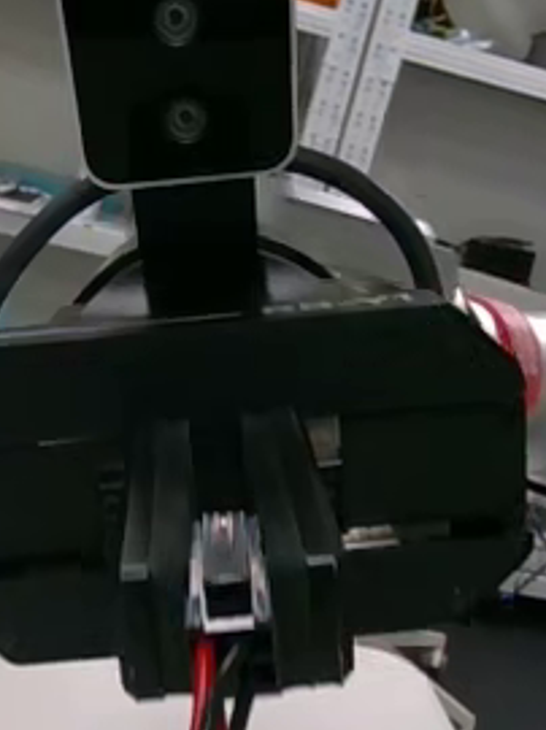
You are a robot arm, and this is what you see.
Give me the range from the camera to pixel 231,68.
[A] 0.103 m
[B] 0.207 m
[B] 0.207 m
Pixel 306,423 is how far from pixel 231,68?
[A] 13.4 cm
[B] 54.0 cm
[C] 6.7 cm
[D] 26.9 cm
[C] 6.7 cm
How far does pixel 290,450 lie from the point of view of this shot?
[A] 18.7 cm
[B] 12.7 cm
[A] 18.7 cm
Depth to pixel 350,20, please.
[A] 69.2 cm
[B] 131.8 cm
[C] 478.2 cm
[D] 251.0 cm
[D] 251.0 cm
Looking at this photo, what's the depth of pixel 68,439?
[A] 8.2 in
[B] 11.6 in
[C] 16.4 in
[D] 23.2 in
[A] 8.2 in
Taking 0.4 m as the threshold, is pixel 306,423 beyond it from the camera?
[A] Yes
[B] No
[B] No
